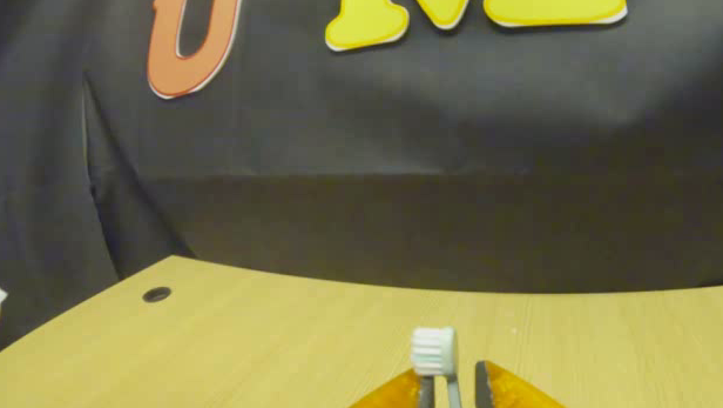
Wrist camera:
Question: Checking: how far is the white toothbrush at pixel [433, 353] from my camera right now (cm)?
Answer: 12.1 cm

Question: how far away is the point at [657, 113] from the camera in this shot
Give it in cm.
Answer: 27.7 cm

Question: Camera-to-point at [342, 402] range (cm)?
Answer: 28.7 cm

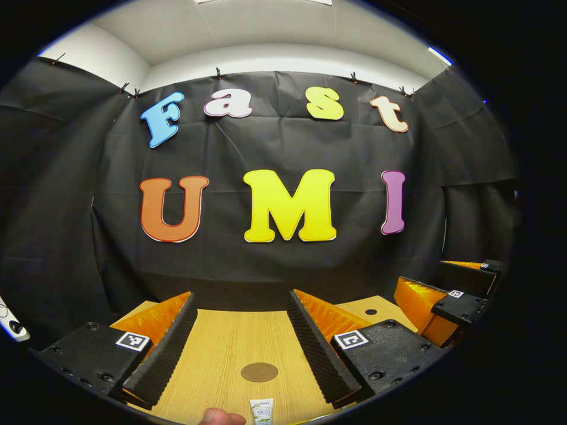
Question: Checking: how far is the point at [131, 279] from my camera right now (cm)?
Answer: 53.2 cm

Question: how far away is the point at [192, 268] from the camera in this shot
Give it in cm.
Answer: 59.8 cm

Question: Camera-to-wooden desktop at pixel [222, 353] range (cm)?
Answer: 35.0 cm

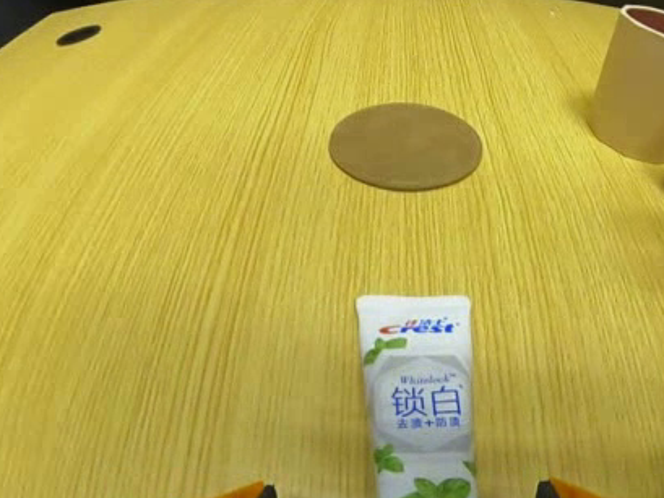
Question: Checking: how far is the wooden table at pixel [62, 312] from my camera right now (cm)?
Answer: 22.4 cm

Question: how far away is the point at [453, 39] from the camera in this shot
Give it in cm.
Answer: 41.8 cm

Question: Camera-to-point at [547, 320] range (cm)?
Answer: 20.5 cm

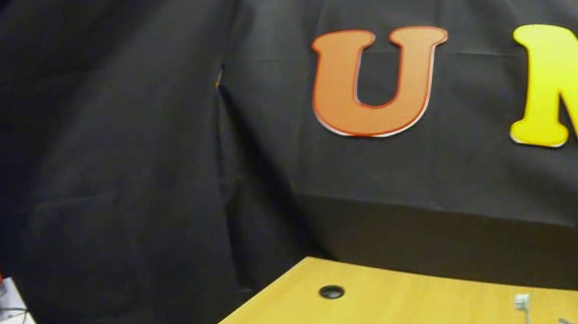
Question: Checking: how far is the point at [296, 9] from my camera right now (cm)?
Answer: 73.4 cm

Question: how far away is the point at [322, 236] from the camera in this shot
Give it in cm.
Answer: 71.0 cm

Question: Camera-to-point at [375, 134] range (cm)?
Answer: 63.6 cm

